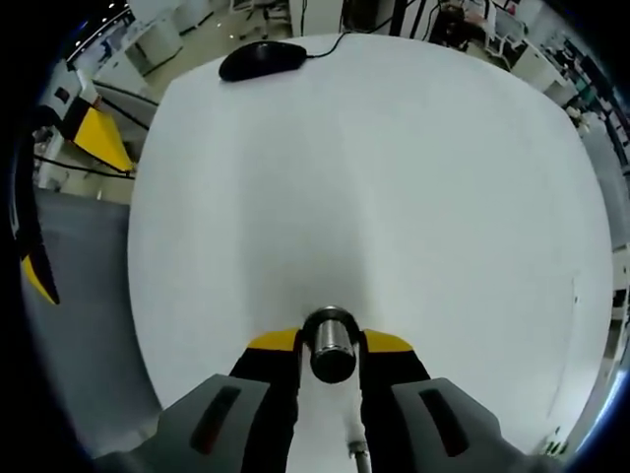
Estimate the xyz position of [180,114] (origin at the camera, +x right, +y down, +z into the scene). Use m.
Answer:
(-0.181, -0.161, 0.183)

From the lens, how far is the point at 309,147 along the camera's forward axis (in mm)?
164

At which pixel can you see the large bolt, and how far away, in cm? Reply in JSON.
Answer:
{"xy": [332, 347], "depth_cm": 7.7}

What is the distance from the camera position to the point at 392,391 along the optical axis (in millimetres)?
53

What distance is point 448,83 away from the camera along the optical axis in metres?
0.182

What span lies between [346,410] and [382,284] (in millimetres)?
108

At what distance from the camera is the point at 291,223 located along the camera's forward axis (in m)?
0.153

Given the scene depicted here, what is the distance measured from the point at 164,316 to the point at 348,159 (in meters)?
0.216

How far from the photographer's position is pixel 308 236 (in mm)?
150

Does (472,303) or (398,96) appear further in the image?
(398,96)

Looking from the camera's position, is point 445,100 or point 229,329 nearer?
point 229,329

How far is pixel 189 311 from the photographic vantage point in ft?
0.468

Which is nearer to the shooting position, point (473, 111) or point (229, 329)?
point (229, 329)

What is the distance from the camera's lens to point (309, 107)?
17.2cm

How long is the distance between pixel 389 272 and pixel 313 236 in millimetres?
61

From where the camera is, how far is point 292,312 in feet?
0.463

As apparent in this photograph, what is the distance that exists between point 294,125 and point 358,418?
0.850ft

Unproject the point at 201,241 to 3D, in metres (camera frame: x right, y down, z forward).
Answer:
(-0.101, 0.001, 0.153)

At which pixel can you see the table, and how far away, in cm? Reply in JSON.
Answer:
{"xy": [394, 148], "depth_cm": 16.2}
